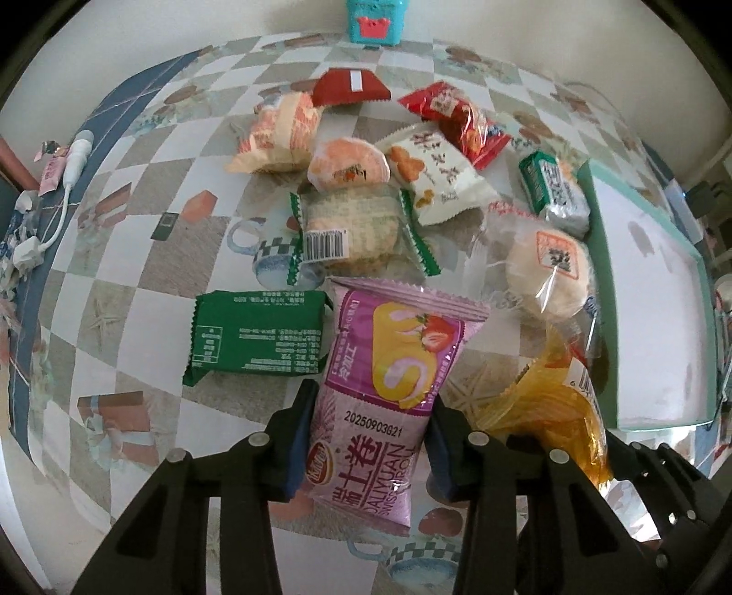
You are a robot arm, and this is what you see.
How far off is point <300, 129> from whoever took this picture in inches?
6.1 in
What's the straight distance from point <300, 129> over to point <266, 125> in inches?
0.9 in
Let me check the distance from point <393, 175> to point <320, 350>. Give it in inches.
4.9 in
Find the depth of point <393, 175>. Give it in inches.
6.8 in
